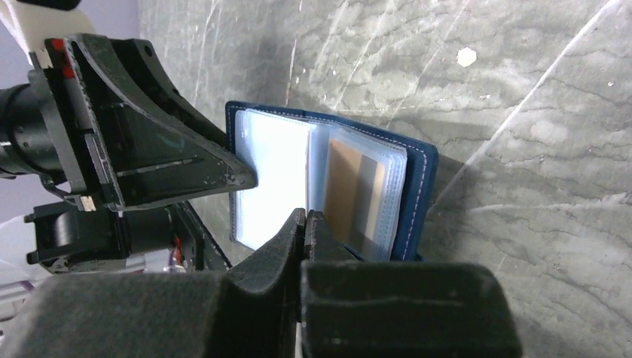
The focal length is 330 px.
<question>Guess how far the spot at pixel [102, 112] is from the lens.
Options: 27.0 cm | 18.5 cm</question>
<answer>18.5 cm</answer>
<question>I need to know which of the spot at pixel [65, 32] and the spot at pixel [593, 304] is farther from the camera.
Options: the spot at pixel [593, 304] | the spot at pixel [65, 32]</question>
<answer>the spot at pixel [65, 32]</answer>
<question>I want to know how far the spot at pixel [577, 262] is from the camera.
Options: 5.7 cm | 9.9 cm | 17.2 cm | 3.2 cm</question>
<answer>9.9 cm</answer>
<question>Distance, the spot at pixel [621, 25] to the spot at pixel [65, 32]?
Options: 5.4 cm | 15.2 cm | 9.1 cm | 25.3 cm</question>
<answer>25.3 cm</answer>
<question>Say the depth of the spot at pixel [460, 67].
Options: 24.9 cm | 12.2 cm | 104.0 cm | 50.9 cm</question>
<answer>12.2 cm</answer>
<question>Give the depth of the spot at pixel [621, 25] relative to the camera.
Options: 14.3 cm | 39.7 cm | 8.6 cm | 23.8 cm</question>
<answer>8.6 cm</answer>
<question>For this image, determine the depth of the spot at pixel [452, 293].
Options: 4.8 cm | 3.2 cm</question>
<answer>3.2 cm</answer>
